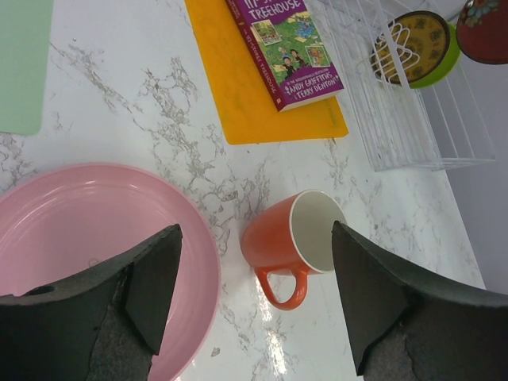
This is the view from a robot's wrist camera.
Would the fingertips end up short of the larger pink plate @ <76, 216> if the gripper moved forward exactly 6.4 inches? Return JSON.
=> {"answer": false}
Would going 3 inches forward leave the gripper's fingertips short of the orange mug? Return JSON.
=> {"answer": false}
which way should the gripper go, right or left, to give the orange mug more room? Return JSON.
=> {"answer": "left"}
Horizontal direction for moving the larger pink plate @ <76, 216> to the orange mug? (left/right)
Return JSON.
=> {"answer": "right"}
